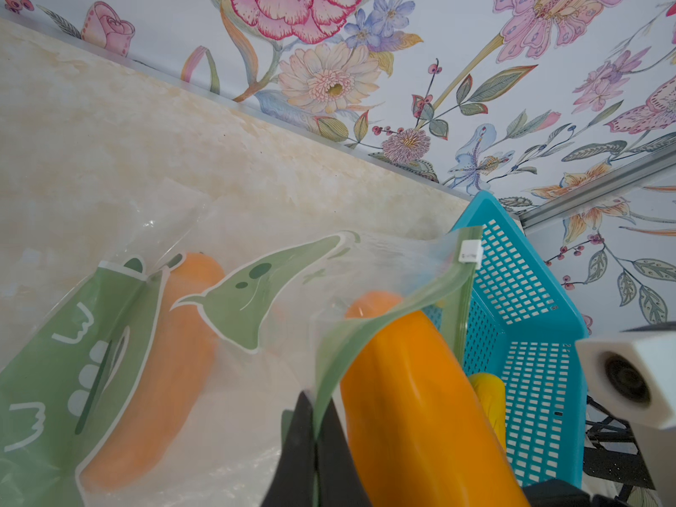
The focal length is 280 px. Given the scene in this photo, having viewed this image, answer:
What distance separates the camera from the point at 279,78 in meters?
0.378

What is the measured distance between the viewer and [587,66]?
422 millimetres

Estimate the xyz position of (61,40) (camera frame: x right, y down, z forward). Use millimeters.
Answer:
(-302, -218, 282)

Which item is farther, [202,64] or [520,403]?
[520,403]

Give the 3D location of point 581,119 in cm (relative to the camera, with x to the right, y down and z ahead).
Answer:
(41.2, -21.4, 51.2)

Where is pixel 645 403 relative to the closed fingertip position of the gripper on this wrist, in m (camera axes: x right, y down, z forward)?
(0.127, 0.006, 0.026)

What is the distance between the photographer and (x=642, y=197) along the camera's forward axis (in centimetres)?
64.0

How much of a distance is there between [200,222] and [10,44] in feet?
0.787

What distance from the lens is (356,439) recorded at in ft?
0.383

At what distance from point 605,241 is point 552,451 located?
533 mm

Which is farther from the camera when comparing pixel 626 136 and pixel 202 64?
pixel 626 136

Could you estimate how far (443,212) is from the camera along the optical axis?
0.566 m

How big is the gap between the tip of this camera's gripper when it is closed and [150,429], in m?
0.186

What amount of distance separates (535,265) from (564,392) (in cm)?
16.7

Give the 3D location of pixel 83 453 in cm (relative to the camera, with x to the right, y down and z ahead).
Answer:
(-17.3, 12.8, 18.2)

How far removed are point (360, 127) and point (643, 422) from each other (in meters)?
0.443

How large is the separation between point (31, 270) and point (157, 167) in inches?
5.43

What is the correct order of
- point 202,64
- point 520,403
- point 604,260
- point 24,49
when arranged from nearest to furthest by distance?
point 24,49 → point 202,64 → point 520,403 → point 604,260

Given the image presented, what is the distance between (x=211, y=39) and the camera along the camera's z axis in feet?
1.063

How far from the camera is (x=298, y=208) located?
0.374m

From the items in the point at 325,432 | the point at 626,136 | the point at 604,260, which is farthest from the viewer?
the point at 604,260

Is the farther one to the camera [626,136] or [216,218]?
[626,136]

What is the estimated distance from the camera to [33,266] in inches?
8.16

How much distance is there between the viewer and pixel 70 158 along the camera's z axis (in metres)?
0.246

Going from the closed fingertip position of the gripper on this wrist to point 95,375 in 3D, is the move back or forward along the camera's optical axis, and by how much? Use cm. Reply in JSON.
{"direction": "forward", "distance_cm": 10.3}

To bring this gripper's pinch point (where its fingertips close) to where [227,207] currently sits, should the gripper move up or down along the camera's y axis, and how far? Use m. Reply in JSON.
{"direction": "up", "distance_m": 0.099}

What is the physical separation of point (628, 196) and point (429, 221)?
0.477 m
